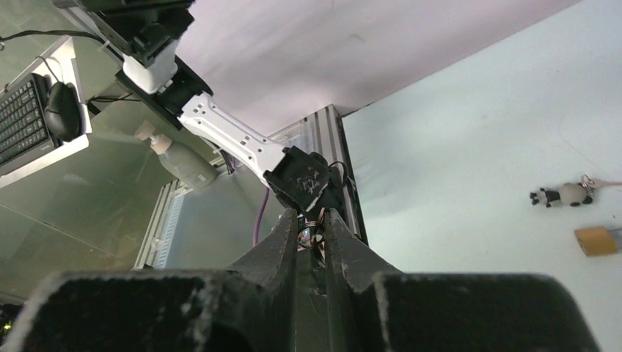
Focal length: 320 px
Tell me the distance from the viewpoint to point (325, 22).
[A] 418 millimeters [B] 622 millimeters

B

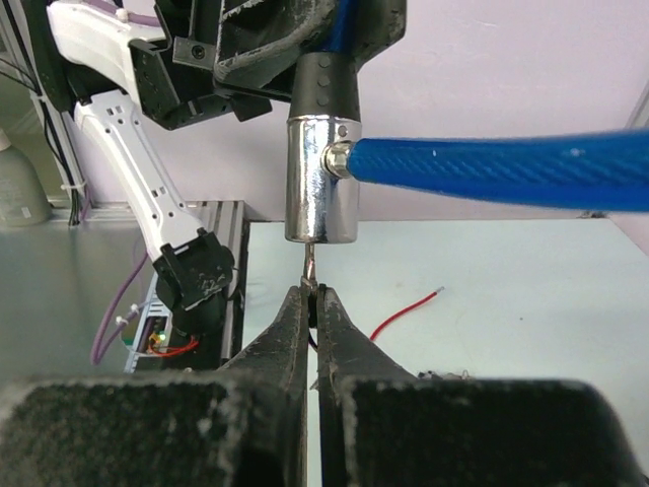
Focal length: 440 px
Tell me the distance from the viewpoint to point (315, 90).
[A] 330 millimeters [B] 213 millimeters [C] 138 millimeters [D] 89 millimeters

C

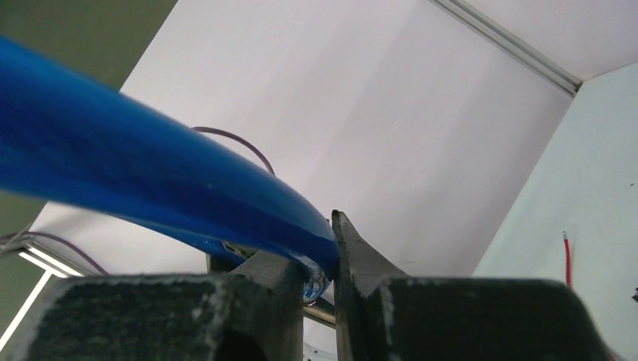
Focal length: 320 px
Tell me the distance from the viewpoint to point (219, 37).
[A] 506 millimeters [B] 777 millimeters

B

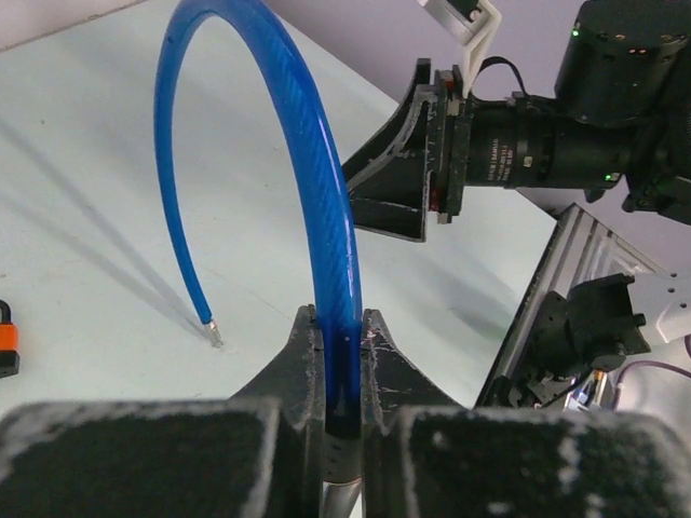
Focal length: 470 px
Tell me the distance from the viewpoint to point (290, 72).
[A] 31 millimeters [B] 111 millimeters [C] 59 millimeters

B

